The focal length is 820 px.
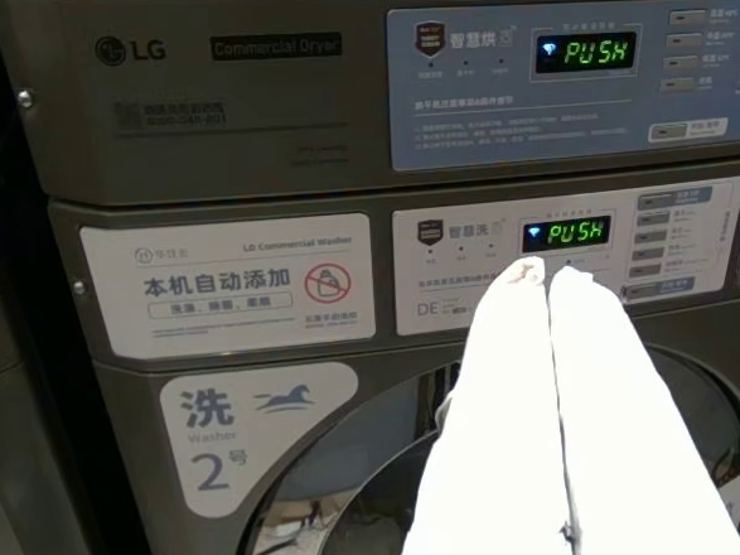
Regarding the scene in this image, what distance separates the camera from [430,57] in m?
0.532

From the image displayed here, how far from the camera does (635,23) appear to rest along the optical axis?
543 mm

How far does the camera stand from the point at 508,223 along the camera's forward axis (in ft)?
1.973

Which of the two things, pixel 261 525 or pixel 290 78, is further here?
pixel 261 525

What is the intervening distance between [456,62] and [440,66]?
0.036 feet

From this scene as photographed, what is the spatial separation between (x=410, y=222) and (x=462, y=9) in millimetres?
147

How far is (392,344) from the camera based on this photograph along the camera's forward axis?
2.099ft

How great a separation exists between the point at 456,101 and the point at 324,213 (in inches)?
4.60

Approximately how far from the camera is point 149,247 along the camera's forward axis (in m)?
0.577

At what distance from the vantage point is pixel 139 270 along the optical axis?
586mm

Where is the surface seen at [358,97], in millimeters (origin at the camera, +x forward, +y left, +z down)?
(539, 6, -112)

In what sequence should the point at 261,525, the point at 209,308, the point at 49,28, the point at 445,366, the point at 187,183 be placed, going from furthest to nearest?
the point at 261,525, the point at 445,366, the point at 209,308, the point at 187,183, the point at 49,28

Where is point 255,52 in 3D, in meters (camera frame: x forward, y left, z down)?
(0.519, 0.067, -0.133)

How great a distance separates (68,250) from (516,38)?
330 millimetres

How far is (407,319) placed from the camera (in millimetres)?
630

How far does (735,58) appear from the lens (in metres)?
0.568

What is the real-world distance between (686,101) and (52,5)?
407mm

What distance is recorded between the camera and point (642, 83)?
564 millimetres

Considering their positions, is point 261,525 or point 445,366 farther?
point 261,525

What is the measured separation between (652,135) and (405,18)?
20.0 cm

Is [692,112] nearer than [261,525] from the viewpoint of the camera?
Yes

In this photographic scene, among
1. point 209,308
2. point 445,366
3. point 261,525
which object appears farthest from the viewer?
point 261,525

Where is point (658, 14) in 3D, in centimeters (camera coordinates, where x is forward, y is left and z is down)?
(54.2, -19.0, -17.3)
